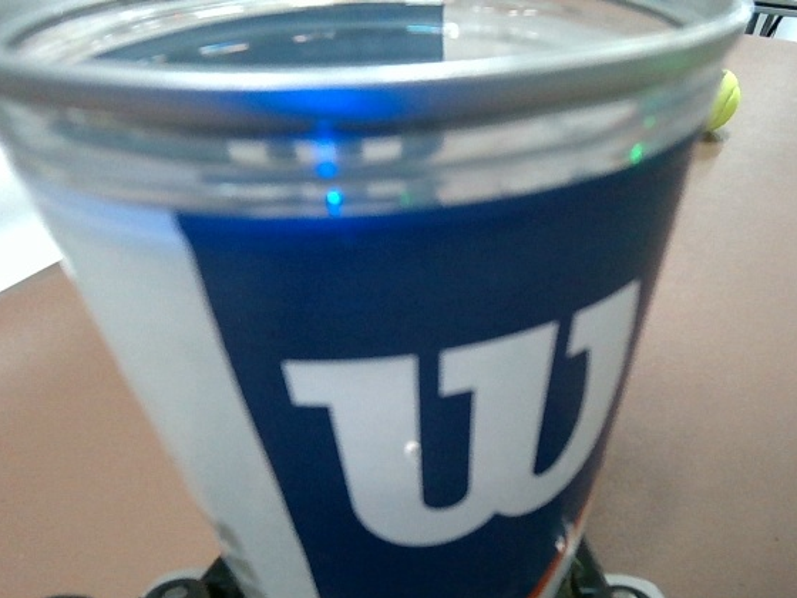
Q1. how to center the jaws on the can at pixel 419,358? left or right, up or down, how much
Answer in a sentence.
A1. Centering the claw on the can at pixel 419,358 means moving it 0.2 inches right and 2.7 inches up.

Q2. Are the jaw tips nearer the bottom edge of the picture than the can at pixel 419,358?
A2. Yes.

